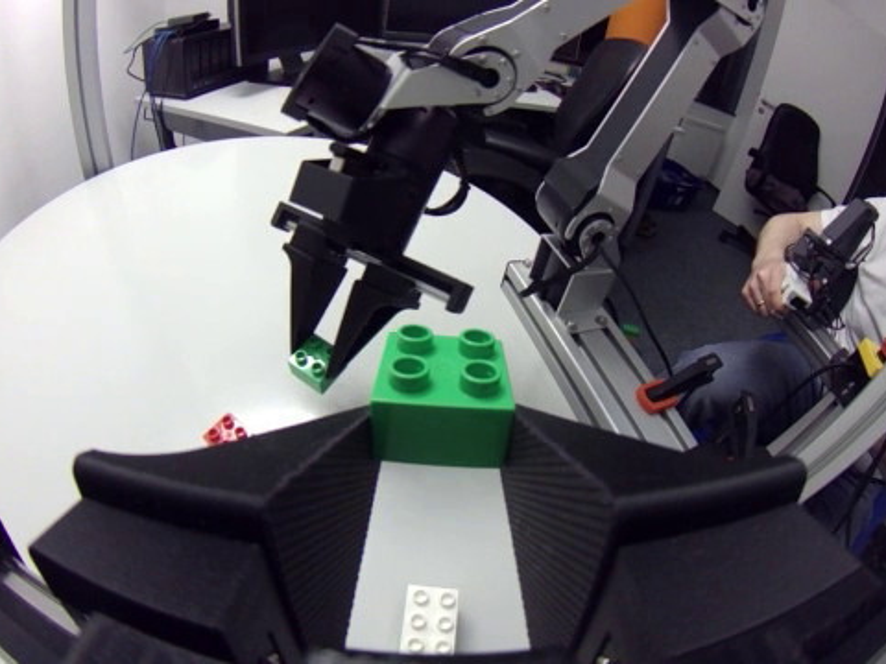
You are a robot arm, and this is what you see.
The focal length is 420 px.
**Give your best guess for how wide the lime-green brick located at (442, 403) is.**
About 0.033 m

